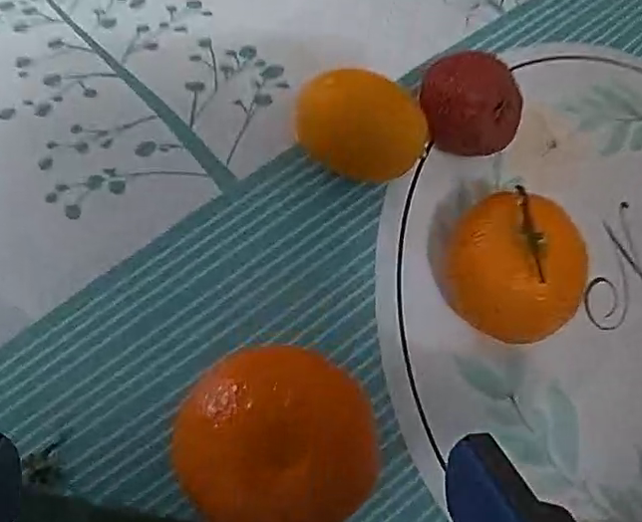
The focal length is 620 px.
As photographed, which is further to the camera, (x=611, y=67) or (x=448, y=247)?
(x=611, y=67)

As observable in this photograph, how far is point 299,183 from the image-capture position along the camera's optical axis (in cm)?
17.9

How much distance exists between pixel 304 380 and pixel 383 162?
68 mm

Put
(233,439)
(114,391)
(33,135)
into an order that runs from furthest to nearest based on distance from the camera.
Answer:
(33,135), (114,391), (233,439)

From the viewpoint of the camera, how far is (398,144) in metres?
0.164

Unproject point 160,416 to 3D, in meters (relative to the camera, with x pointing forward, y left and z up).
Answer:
(0.153, 0.041, -0.041)

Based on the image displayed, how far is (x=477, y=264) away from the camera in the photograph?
0.152 meters

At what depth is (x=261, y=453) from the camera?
12.0 centimetres

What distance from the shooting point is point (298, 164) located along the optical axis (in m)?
0.181

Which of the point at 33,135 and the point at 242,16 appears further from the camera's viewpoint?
the point at 242,16

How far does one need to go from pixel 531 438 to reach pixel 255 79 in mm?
138

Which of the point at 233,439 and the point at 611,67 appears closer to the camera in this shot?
the point at 233,439

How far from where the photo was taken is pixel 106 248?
165 mm

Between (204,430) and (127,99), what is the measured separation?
0.365 ft

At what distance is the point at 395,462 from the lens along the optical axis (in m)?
0.157

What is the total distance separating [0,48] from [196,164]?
0.283 feet

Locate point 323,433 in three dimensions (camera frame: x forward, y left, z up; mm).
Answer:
(124, -1, -36)

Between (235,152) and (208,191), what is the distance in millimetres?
15

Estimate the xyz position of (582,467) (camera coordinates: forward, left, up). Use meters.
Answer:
(0.164, -0.080, -0.060)

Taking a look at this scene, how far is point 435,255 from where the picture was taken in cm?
17.8

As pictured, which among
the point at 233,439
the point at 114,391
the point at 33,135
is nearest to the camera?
the point at 233,439

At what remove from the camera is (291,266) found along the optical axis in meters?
0.171
